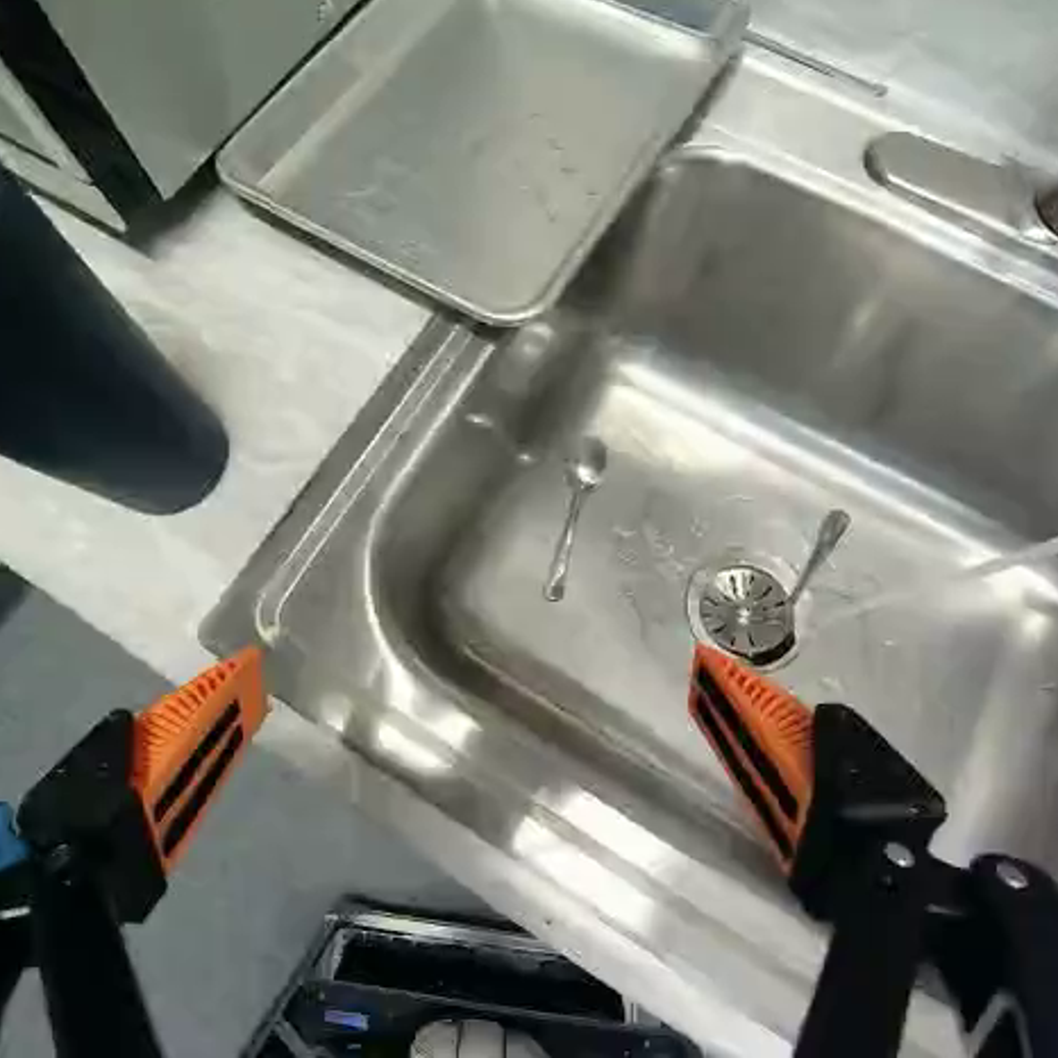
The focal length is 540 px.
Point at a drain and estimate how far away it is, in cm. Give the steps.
Pixel: (741, 605)
Edge pixels: (703, 627), (786, 604)
Size in the image = sqrt((786 - 703)**2 + (627 - 604)**2) = 86 px
Real size ~ 8.0 cm
Depth = focal length * real size / size in the image = 540 * 8.0 / 86 = 50.2 cm
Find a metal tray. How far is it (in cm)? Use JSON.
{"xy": [464, 139], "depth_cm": 36.7}
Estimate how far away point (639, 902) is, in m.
0.249
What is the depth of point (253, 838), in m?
1.013
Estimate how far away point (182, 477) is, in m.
0.276
